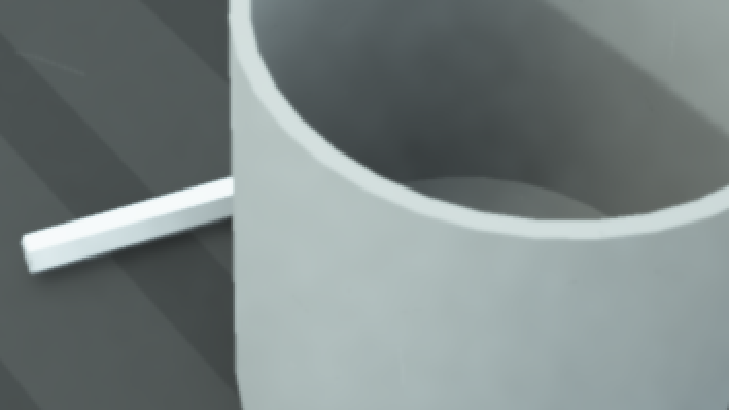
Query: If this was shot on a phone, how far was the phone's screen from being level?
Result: 42 degrees
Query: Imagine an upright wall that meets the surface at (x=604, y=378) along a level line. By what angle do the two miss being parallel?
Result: 0 degrees
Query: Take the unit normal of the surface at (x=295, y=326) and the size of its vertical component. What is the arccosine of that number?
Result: 90 degrees
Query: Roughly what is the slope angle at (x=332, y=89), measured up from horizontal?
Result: 90 degrees
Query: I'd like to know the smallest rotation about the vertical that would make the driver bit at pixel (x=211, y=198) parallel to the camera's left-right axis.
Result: 23 degrees
